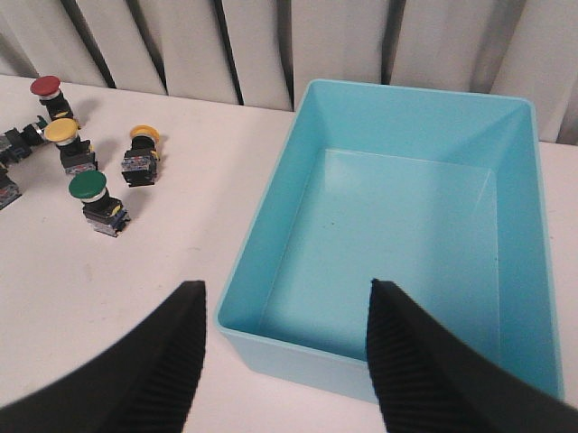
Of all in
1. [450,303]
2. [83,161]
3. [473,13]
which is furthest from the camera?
[83,161]

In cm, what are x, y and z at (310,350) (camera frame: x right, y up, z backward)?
(1.7, -10.1, -31.2)

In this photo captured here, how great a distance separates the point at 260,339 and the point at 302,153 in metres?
0.246

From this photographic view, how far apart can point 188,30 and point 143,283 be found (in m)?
0.328

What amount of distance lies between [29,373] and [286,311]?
0.831 ft

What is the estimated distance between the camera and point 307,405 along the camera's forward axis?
15.53 inches

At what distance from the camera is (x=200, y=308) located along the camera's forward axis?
0.341 ft

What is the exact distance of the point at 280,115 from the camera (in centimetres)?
64.6

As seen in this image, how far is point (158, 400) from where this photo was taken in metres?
0.077

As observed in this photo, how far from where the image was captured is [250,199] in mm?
548

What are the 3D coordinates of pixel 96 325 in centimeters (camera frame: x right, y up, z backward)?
(-19.3, -12.2, -45.6)

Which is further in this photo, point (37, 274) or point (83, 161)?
point (83, 161)

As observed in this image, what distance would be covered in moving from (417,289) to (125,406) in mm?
424

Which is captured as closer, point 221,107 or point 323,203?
point 323,203

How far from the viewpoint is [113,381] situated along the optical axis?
0.068m

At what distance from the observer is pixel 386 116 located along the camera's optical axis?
52.7cm

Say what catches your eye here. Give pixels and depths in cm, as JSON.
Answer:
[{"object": "box", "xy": [270, 190], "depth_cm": 41.4}]

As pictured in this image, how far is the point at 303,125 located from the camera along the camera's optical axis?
500 millimetres
